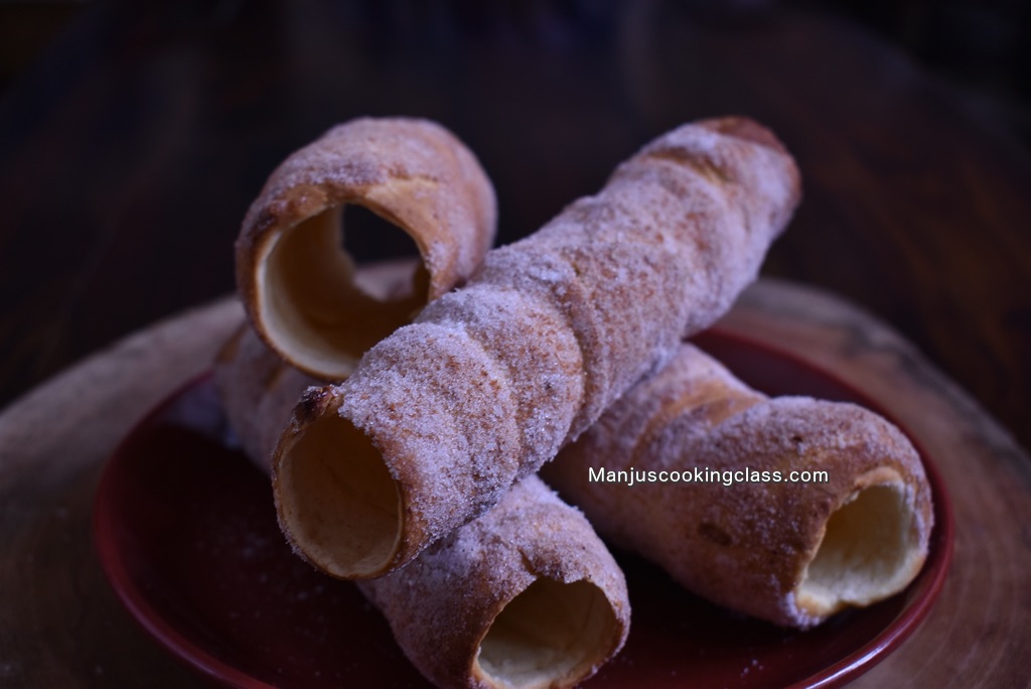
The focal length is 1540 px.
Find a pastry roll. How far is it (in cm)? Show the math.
Pixel: (529, 349)
Endpoints: (290, 539), (780, 146)
Size in pixels = √((780 − 290)² + (539 − 146)²) = 628 px
Real size ≈ 11.5 cm
Depth = focal length × real size ÷ size in pixels = 1540 × 11.5 ÷ 628 = 28.2 cm
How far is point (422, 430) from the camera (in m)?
0.26
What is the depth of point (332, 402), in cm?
26.1
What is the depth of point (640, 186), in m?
0.32
